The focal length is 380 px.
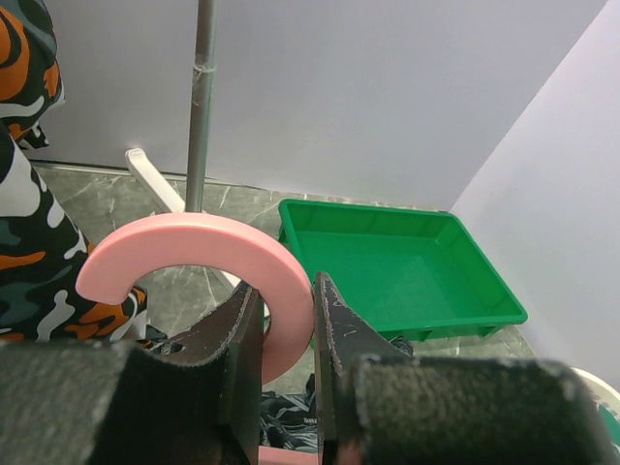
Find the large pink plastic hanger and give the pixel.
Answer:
[194,237]

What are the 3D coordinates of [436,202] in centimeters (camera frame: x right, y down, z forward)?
(29.2, -7.3, 86.5)

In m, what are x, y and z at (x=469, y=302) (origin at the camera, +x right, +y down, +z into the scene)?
(0.284, 0.120, 0.666)

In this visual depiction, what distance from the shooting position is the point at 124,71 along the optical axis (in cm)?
54.4

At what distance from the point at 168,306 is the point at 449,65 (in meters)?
0.58

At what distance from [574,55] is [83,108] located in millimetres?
810

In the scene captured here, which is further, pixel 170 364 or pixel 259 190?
pixel 259 190

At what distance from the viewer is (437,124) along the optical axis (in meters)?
0.71

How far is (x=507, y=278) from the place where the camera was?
0.74 metres

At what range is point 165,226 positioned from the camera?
10.7 centimetres

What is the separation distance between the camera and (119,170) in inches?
24.78

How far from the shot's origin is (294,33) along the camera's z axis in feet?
1.81

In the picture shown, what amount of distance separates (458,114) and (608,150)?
242 millimetres

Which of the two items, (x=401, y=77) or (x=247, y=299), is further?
(x=401, y=77)

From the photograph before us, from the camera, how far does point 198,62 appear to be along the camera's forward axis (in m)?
0.40

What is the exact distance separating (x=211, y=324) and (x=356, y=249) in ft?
1.94

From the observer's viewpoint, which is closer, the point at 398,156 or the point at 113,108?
the point at 113,108

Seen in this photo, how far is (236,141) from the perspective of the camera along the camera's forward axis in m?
0.66
